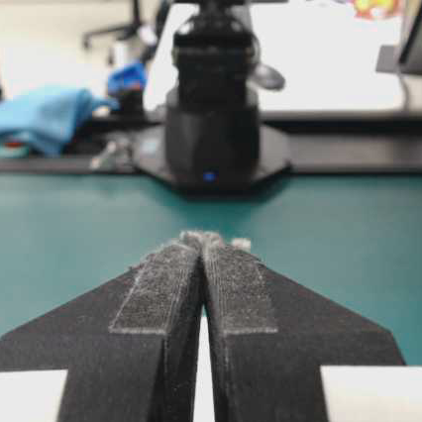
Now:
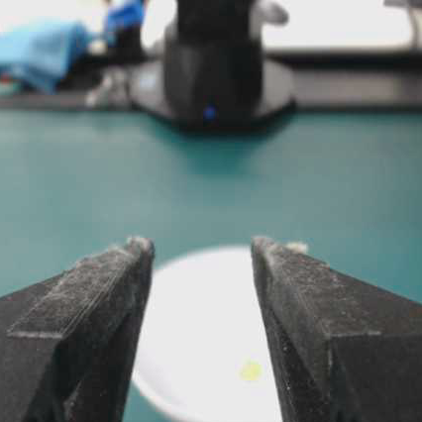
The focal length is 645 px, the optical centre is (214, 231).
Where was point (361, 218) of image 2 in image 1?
[354, 280]
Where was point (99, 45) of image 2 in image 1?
[103, 109]
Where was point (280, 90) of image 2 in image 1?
[277, 154]
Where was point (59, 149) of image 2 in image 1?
[64, 212]
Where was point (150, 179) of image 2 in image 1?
[151, 242]
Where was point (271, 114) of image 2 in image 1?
[268, 178]
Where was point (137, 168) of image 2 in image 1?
[138, 231]
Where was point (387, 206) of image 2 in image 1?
[380, 268]
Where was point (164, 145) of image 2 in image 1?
[165, 208]
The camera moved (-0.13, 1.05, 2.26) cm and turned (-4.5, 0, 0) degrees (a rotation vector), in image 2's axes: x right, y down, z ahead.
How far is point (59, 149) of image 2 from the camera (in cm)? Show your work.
Match in image 1: (64, 212)
Lens distortion: small
Without the rotation = (64, 212) rotated by (4.5, 0, 0) degrees = (63, 161)
Shift in y = 161 − 149 = 12 px
Pixels from centre = 161 − 231 = -70 px
Depth = (focal length × move down − pixels from centre × move ahead) / shift = (645 × 1.05 − (-70) × 2.26) / 12 = (677.25 − (-158.2)) / 12 = 835.45 / 12 = 69.6 cm
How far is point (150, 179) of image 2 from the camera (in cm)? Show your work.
Match in image 1: (151, 242)
Lens distortion: small
Without the rotation = (151, 242) rotated by (4.5, 0, 0) degrees = (151, 191)
Shift in y = 191 − 179 = 12 px
Pixels from centre = 191 − 231 = -40 px
Depth = (focal length × move down − pixels from centre × move ahead) / shift = (645 × 1.05 − (-40) × 2.26) / 12 = (677.25 − (-90.4)) / 12 = 767.65 / 12 = 64.0 cm
